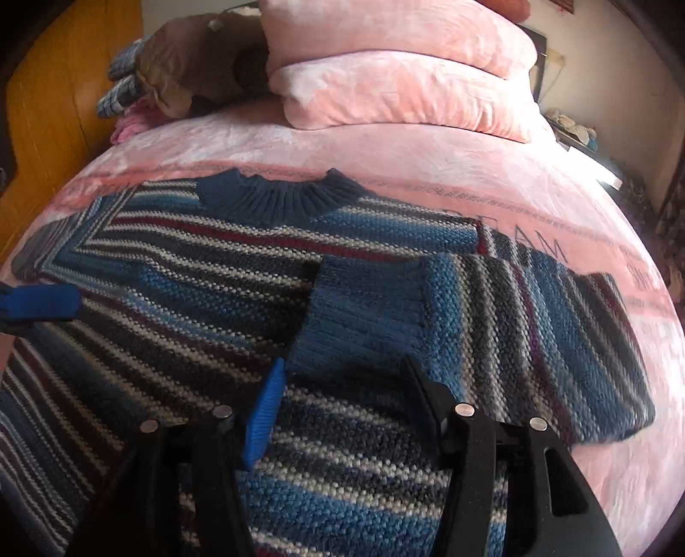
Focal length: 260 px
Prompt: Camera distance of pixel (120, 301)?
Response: 16.1 centimetres

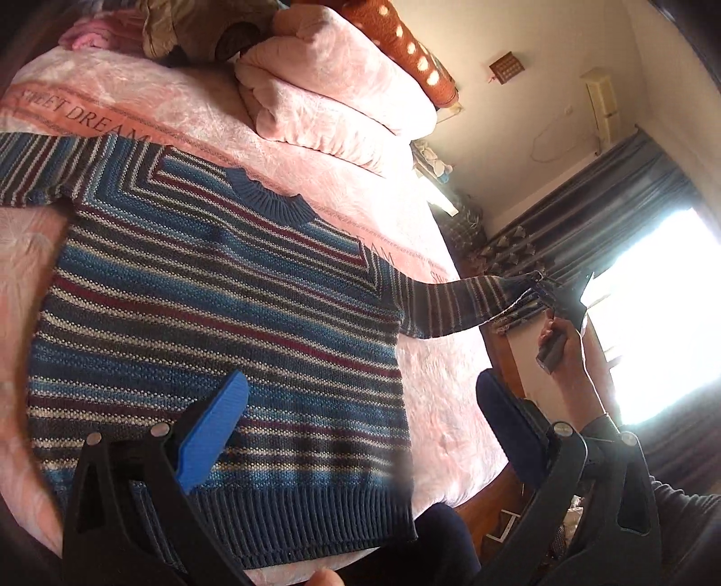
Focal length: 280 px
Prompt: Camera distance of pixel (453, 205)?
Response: 190.3 centimetres

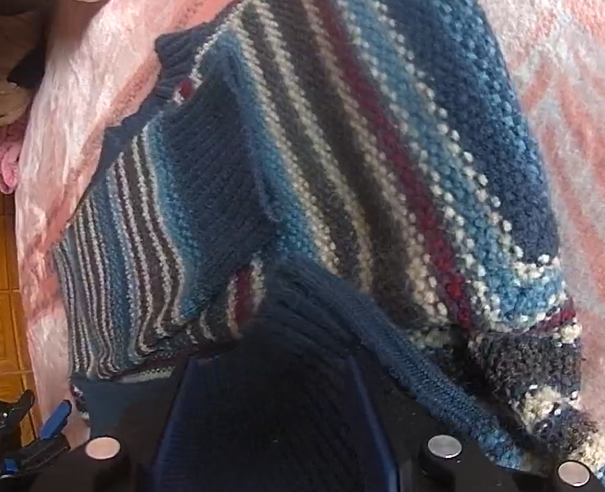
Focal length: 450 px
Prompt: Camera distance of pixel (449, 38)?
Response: 11.4 centimetres

